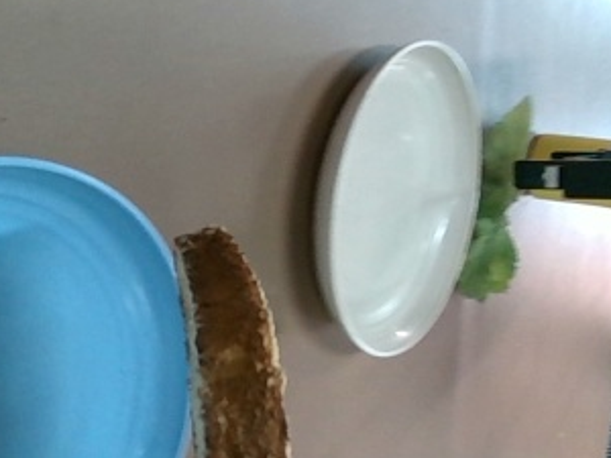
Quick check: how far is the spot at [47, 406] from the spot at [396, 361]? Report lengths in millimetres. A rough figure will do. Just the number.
343

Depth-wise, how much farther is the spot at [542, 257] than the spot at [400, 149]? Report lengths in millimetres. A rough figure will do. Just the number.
368

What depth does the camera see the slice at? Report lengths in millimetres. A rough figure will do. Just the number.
126

